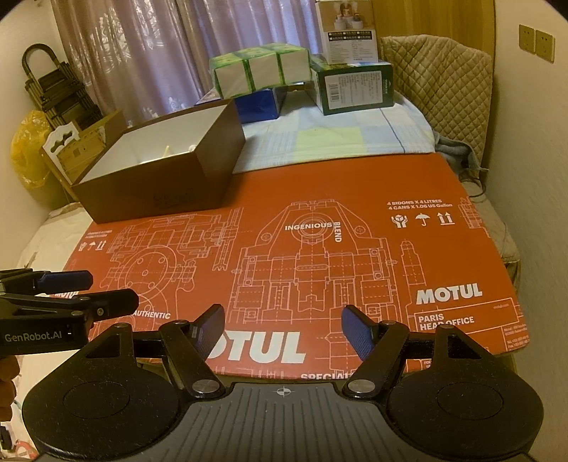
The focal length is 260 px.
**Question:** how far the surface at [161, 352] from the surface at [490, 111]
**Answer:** Approx. 109.8 centimetres.

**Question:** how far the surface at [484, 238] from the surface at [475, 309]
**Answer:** Approx. 11.3 centimetres.

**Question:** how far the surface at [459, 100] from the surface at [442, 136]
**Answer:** Approx. 14.4 centimetres.

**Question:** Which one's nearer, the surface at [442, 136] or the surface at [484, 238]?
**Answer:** The surface at [484, 238].

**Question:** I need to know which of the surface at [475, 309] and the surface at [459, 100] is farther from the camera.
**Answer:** The surface at [459, 100].

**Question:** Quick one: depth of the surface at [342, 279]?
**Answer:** Approx. 29.1 centimetres.

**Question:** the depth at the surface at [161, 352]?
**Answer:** Approx. 8.2 centimetres.

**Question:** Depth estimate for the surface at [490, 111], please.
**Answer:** Approx. 64.0 centimetres.

